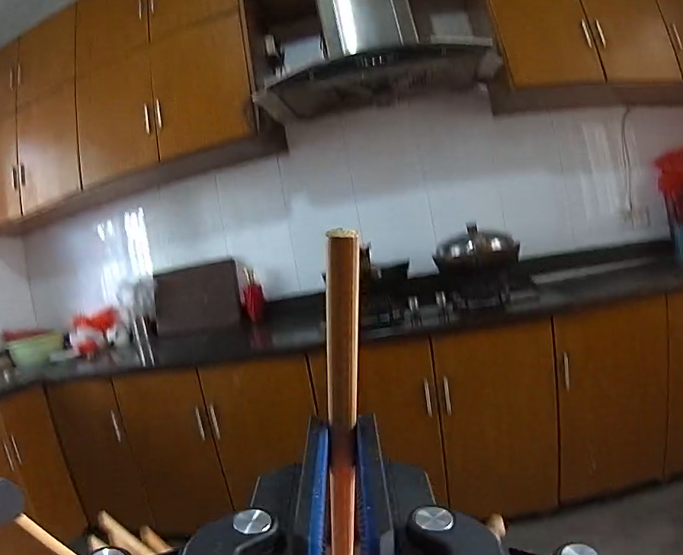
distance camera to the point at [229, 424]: 1505 millimetres
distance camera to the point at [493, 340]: 1357 millimetres
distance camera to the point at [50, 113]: 1780 millimetres
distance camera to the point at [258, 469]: 1504 millimetres
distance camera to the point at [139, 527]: 1625 millimetres
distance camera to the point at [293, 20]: 1945 millimetres
